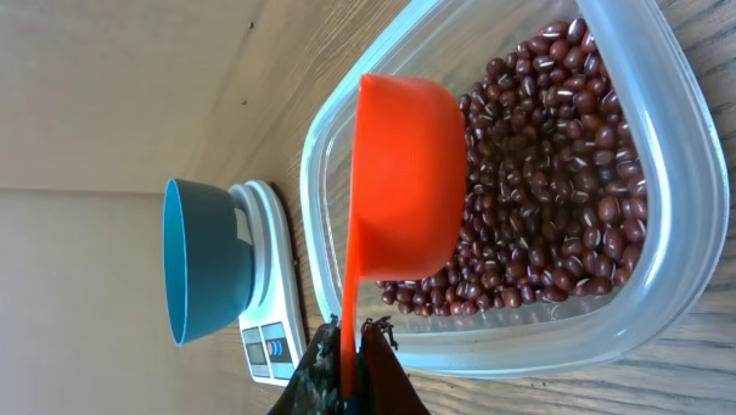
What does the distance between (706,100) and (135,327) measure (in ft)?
3.976

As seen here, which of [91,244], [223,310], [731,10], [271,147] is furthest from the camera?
[91,244]

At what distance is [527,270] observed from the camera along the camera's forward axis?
144mm

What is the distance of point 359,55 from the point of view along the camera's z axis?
293 mm

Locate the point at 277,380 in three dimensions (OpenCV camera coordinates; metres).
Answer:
(-0.092, 0.175, 0.401)

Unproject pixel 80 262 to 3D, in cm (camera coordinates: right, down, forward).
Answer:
(-73.4, 14.0, 98.9)

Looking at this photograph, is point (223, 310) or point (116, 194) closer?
point (223, 310)

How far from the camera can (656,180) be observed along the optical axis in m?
0.077

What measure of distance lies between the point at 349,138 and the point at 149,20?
0.428 metres

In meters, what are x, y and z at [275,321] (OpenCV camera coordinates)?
(-0.091, 0.112, 0.387)

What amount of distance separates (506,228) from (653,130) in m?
0.081

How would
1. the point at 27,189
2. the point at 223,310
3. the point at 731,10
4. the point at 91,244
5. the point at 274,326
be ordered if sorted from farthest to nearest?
the point at 91,244 → the point at 27,189 → the point at 274,326 → the point at 223,310 → the point at 731,10

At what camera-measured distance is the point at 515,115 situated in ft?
0.495

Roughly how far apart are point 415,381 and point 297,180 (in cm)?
21.8

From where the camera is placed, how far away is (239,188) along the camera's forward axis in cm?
41.9

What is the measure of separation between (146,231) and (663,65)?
1.217 meters

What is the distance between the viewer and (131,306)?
1.036 meters

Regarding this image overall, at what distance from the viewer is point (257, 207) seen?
394mm

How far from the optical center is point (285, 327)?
0.368 m

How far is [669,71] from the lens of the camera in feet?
0.251

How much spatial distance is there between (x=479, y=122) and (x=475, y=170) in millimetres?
20

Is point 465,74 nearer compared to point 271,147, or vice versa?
point 465,74
